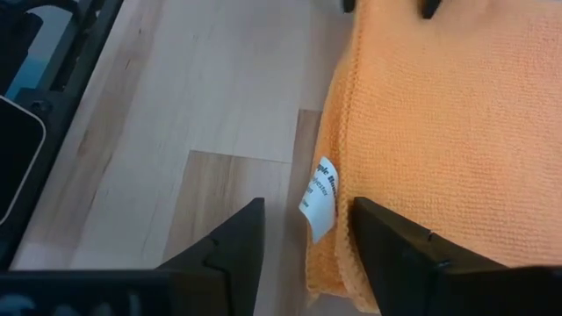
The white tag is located 1.4 cm from the end effector's fingertips.
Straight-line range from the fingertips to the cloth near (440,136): 6.1 cm.
